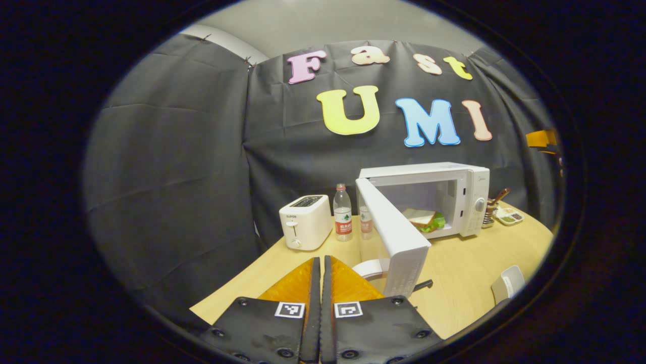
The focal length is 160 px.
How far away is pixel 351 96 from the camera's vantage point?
795 mm

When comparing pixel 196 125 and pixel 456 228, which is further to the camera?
pixel 196 125

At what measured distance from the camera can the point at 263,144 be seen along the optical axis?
0.899 m

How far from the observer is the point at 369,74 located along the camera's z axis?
2.467ft

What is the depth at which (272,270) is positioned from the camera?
43.2cm

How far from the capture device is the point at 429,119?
0.689 meters

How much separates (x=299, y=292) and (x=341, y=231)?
535mm

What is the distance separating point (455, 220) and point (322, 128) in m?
0.789

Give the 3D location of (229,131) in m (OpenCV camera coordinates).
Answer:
(-0.560, -0.363, 0.807)

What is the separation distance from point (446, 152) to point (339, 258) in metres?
0.820

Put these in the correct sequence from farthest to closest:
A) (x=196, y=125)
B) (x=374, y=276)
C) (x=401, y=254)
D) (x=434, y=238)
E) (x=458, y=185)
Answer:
(x=196, y=125) → (x=434, y=238) → (x=458, y=185) → (x=374, y=276) → (x=401, y=254)

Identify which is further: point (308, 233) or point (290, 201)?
point (290, 201)

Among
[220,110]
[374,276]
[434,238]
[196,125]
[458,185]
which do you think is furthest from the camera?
[220,110]

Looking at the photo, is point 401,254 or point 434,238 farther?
point 434,238

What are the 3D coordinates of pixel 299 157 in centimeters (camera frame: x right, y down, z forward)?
(-12.8, -16.7, 86.6)

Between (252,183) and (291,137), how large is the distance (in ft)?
1.317

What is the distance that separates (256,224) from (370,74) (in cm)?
134.3

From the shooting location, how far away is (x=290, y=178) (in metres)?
0.893

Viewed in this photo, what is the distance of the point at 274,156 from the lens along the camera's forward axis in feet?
2.922

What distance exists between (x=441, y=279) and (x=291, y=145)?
93.5cm

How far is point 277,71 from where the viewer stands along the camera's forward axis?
0.889 metres

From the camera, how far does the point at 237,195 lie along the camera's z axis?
82.9cm

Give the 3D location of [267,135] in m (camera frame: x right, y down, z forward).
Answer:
(-0.333, -0.336, 0.893)
